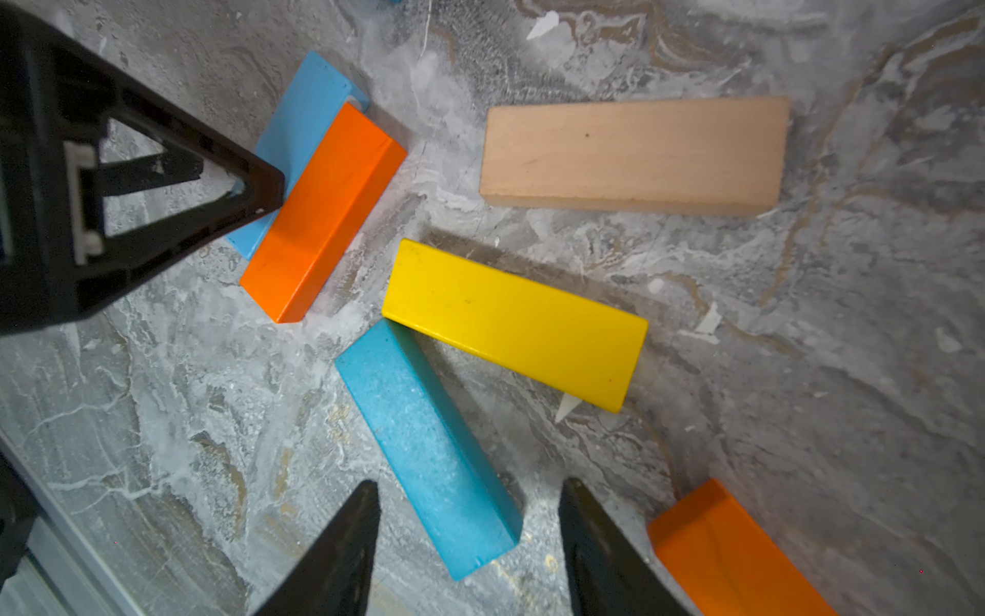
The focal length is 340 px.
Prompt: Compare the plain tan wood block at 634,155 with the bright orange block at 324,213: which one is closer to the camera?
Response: the plain tan wood block

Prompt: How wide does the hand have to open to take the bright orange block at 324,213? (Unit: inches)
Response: 1.2 in

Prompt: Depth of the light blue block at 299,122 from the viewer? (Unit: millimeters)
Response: 148 mm

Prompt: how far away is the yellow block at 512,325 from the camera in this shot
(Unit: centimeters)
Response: 12.0 cm

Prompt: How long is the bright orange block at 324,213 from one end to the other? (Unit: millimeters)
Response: 88 mm

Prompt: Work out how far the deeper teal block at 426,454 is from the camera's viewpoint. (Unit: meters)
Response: 0.128 m

